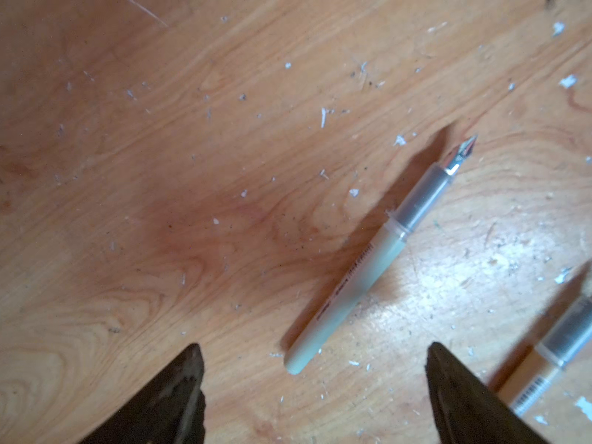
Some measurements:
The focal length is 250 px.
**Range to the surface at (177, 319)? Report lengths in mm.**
I'd say 134 mm.

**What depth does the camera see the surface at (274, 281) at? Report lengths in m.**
0.122 m.

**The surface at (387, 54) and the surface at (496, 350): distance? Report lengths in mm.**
Straight line: 136 mm.

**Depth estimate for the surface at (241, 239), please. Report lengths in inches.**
That's 4.7 in.

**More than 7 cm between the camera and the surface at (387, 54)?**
yes

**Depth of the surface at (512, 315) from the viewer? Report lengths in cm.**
Its depth is about 11.1 cm.

